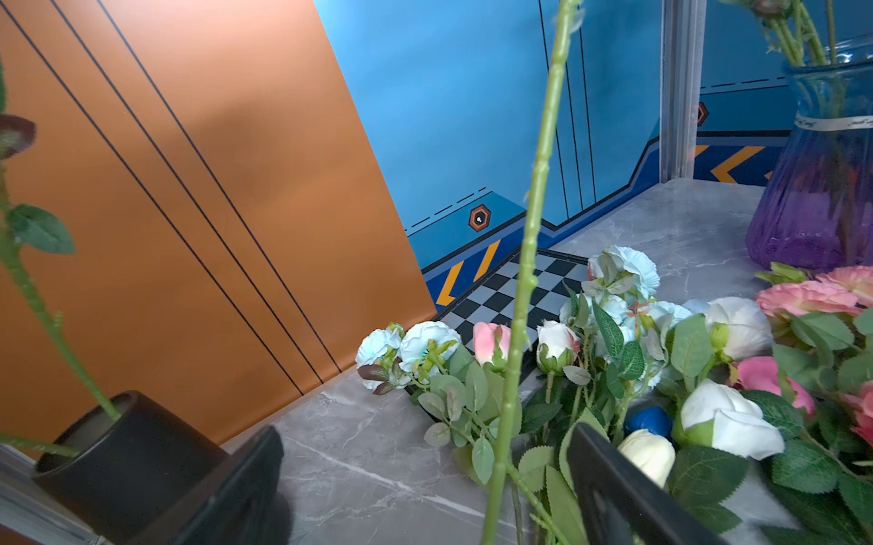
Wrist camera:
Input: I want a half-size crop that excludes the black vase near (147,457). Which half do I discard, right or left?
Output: left
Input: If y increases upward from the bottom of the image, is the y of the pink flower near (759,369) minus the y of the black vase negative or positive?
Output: positive
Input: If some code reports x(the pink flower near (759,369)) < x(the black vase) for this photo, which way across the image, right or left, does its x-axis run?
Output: left
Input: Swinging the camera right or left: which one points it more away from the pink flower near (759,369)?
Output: left
